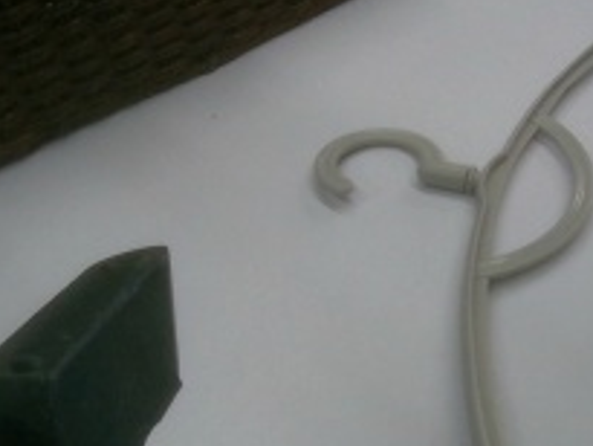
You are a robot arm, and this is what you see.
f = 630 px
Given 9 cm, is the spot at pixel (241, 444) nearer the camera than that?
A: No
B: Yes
A
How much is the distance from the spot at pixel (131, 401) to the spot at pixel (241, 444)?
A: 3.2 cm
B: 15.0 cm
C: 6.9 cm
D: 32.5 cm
B
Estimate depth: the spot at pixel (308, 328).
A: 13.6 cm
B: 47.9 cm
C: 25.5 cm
C
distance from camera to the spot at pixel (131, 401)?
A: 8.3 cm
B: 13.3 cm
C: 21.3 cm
A
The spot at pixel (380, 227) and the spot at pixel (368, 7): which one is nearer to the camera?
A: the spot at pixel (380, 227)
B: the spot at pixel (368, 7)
A
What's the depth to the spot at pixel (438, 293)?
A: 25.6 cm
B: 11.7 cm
A
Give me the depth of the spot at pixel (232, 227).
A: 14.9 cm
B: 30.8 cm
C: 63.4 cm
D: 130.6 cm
B
